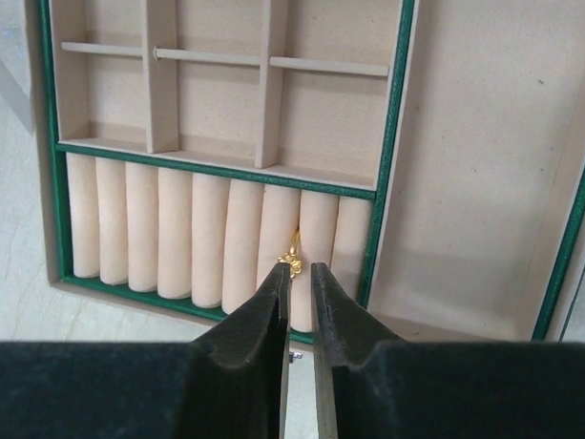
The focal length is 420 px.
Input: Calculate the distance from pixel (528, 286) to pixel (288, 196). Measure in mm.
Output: 98 millimetres
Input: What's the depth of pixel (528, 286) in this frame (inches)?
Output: 6.1 inches
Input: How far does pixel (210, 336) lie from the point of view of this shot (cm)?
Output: 8.3 centimetres
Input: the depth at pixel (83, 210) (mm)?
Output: 196 millimetres
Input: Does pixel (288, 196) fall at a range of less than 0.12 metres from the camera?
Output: No
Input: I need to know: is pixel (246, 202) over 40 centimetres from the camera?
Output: No
